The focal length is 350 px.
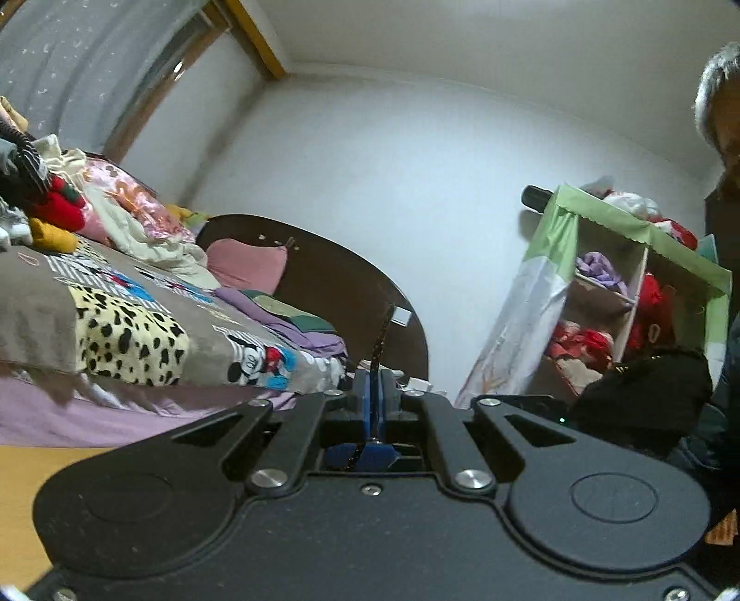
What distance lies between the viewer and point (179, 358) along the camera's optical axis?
0.630m

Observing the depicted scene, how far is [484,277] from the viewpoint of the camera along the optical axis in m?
1.757

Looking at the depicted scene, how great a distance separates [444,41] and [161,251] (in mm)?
2064

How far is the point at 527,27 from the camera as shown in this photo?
133.7cm

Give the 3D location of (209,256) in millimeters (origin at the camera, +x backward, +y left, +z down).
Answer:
(-1930, 985, -255)

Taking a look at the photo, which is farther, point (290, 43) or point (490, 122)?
point (290, 43)

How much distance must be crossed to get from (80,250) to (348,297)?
129.4 cm

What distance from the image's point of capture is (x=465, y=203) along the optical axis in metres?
1.876

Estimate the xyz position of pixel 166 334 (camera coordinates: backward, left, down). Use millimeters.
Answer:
(-597, 407, 72)

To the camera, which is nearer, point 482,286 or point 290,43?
point 482,286

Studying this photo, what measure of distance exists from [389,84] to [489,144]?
0.936m

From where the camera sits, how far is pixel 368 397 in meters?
0.119

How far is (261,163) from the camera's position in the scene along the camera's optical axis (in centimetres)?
234.8

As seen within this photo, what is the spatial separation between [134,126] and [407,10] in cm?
197.3

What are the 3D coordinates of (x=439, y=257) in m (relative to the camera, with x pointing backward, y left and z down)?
(-1.846, -0.365, -0.223)

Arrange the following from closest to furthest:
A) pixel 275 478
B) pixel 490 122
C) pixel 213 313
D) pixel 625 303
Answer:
pixel 275 478 < pixel 213 313 < pixel 625 303 < pixel 490 122

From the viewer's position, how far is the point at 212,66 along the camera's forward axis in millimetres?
2058

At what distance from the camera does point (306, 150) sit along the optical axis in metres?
2.271

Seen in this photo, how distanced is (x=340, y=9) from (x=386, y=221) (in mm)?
1579

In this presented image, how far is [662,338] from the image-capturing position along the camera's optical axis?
1051 millimetres

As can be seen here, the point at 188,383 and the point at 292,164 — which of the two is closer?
the point at 188,383

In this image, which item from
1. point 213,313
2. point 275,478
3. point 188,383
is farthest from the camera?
point 213,313

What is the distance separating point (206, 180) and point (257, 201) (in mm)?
650
